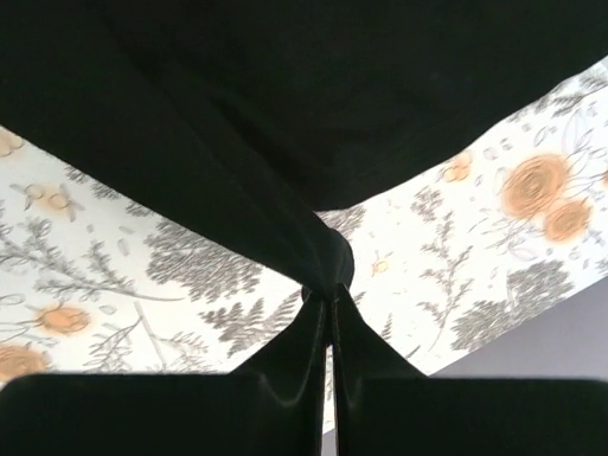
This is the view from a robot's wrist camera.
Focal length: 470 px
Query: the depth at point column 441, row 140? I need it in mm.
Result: 213
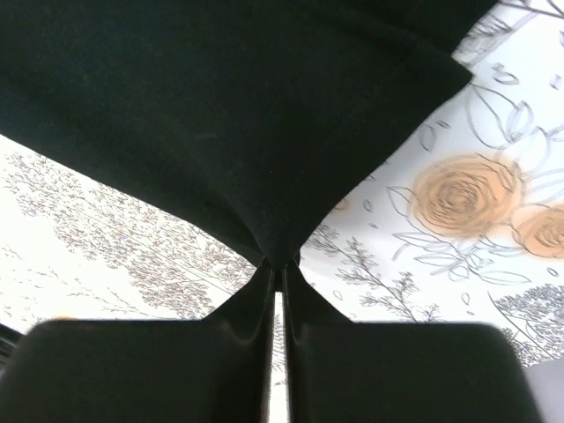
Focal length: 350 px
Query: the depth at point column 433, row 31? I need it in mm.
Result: 102
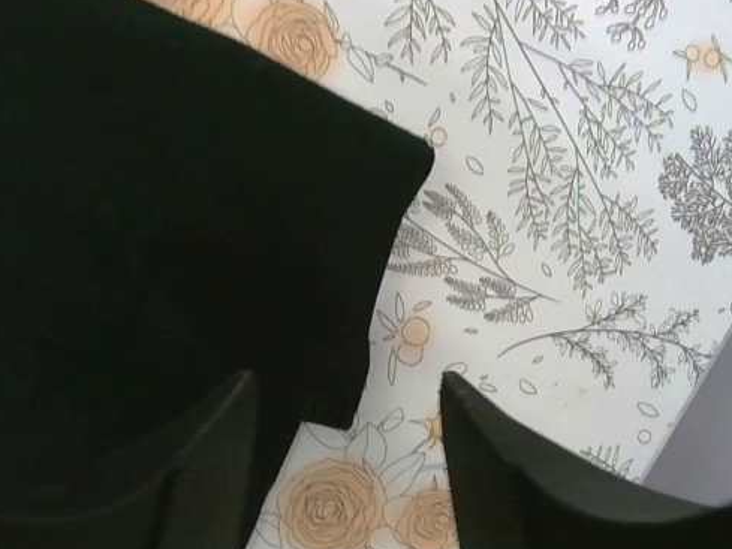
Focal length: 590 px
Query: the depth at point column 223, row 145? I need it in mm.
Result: 185
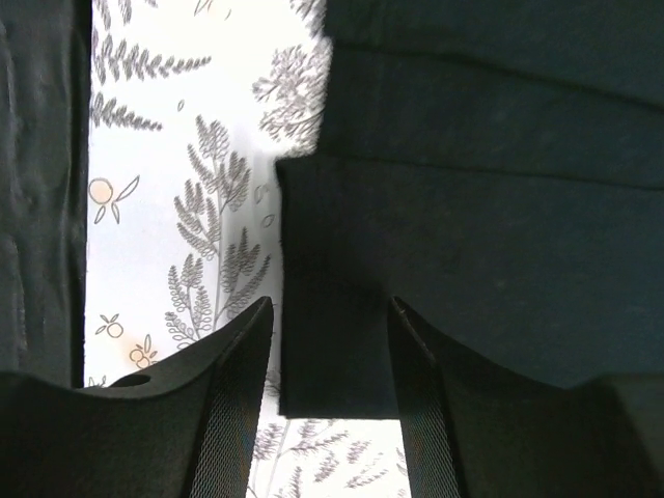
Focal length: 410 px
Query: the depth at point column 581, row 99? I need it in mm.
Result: 155
